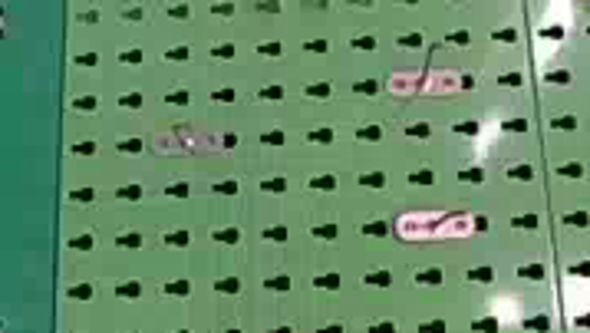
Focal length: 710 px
Input: How far away does the surface at (163, 156) sit from the point where this was shot? (Unit: inches) No need to be exact. Write numbers in words.
Output: thirty inches
Input: Give me the direct distance from the surface at (182, 206) to the surface at (163, 156). (Unit: inches) No need to be exact. Write numbers in words.
Output: two inches
Input: So how far away from us is the surface at (321, 192) in this picture? (Unit: inches) No need to be exact. Write numbers in words.
Output: twenty-nine inches
Input: how far between the surface at (156, 285) and the surface at (196, 179)
(Unit: inches) No need to be exact. Write numbers in words.
Output: five inches
Input: For this image, determine the depth of the surface at (182, 206). (Unit: inches) No need to be exact. Write numbers in words.
Output: thirty inches
